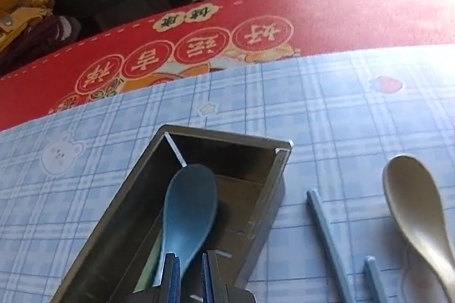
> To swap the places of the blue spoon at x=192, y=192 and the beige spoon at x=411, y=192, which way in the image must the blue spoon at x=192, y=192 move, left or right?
Right
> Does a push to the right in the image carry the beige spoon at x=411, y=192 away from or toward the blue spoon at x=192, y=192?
Away from
